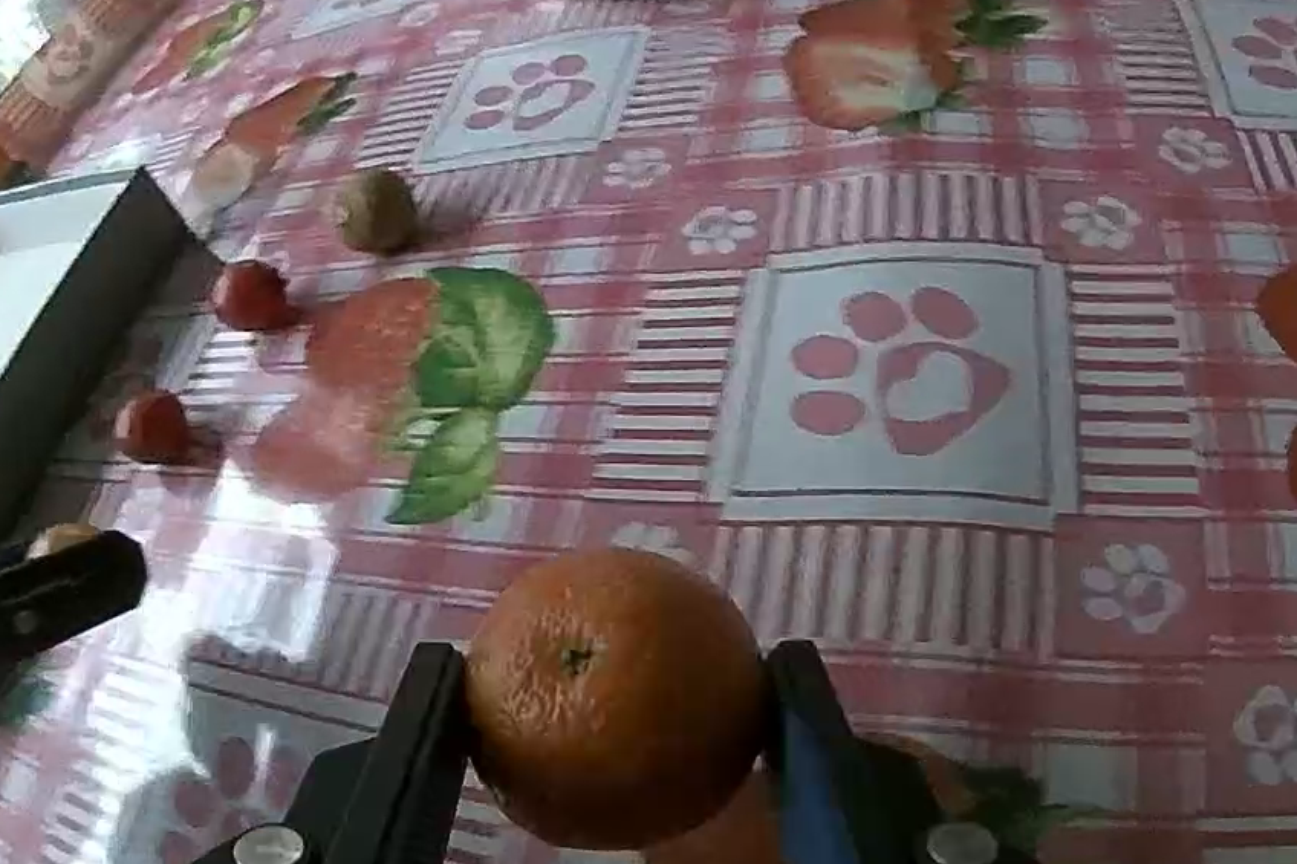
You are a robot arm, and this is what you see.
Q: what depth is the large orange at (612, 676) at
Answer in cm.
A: It's about 10.1 centimeters away.
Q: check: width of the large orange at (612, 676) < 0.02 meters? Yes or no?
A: No
